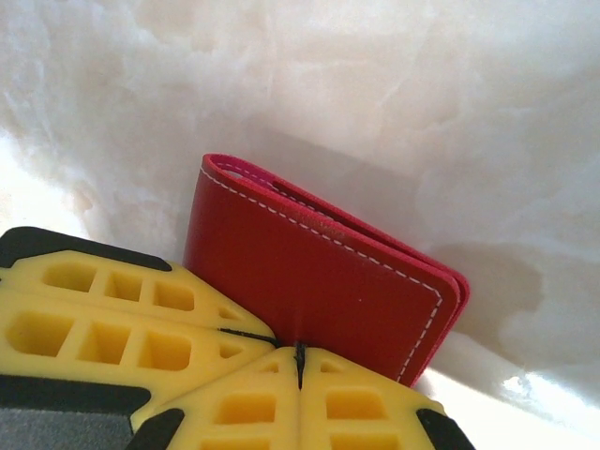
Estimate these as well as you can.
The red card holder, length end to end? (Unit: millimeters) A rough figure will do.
around 72 millimetres

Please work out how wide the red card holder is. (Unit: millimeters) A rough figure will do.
around 37 millimetres

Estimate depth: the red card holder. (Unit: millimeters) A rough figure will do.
around 85 millimetres

